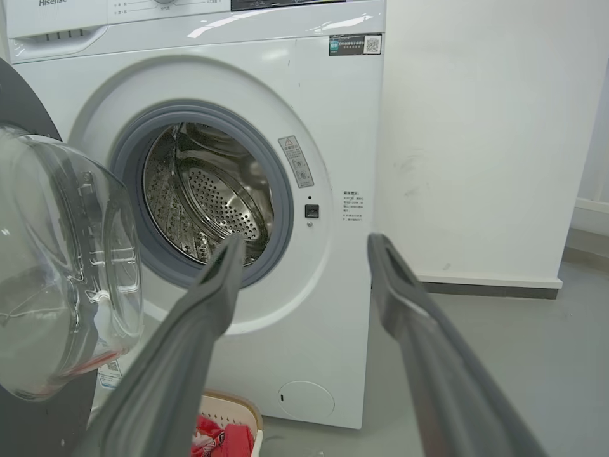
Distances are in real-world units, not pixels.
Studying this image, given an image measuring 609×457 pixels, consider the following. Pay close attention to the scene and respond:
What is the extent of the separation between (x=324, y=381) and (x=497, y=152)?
840 mm

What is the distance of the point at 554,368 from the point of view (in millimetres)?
799

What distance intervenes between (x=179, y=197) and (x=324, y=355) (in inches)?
24.45

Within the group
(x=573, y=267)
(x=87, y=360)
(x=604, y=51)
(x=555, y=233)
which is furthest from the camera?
(x=573, y=267)

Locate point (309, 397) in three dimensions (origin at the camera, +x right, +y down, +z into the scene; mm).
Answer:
(10, 335, 624)

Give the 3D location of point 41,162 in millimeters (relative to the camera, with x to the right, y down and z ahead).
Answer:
(-272, -68, 312)

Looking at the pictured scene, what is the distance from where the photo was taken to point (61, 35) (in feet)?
1.520

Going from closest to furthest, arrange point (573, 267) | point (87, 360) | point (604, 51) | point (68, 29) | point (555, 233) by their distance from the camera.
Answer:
point (87, 360) → point (68, 29) → point (604, 51) → point (555, 233) → point (573, 267)

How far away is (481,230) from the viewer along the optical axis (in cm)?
104.4

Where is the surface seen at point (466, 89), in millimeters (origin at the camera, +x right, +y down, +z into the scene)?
(476, -409, 909)

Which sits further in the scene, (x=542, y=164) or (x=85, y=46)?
(x=542, y=164)

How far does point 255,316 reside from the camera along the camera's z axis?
0.592 m

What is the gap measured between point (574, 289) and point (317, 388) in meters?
1.107

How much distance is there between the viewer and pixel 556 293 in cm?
107.5

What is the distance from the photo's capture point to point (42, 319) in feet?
0.937

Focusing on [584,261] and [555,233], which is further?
[584,261]

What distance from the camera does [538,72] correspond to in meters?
0.861

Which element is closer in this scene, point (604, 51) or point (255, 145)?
point (255, 145)

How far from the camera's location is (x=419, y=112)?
3.121ft

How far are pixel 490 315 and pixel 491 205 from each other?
35.8cm

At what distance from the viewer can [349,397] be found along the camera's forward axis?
608 millimetres

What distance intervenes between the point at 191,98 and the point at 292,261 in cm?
30.7

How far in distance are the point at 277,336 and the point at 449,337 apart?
543 millimetres
